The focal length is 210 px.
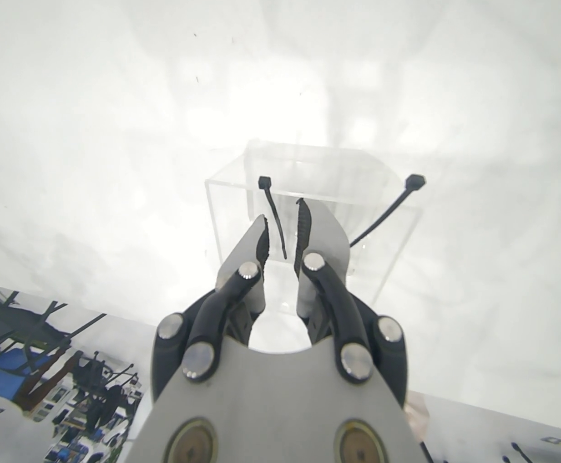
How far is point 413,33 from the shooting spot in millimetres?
70

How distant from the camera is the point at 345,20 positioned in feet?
0.239

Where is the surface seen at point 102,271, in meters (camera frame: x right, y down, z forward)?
(-0.213, 0.046, 0.269)

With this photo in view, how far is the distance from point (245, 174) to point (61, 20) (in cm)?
11.4

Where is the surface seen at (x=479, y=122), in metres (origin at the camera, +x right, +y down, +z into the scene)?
(0.091, -0.050, 0.081)

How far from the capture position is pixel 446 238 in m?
0.120

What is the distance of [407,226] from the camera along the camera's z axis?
123mm

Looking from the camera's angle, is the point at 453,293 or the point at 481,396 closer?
the point at 453,293

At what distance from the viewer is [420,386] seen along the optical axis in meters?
0.238

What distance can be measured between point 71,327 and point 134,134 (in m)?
3.914

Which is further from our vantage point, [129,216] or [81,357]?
[81,357]

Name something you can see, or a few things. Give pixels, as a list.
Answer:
- leaning tie (391, 211)
- clear box (396, 250)
- upright tie (270, 204)

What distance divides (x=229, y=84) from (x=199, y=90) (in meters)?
0.017

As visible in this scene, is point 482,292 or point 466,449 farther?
point 466,449

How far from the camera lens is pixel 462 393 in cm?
22.4

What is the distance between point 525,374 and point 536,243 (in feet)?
0.529

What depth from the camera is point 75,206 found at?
19.9 centimetres

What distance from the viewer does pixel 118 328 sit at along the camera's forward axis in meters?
2.647
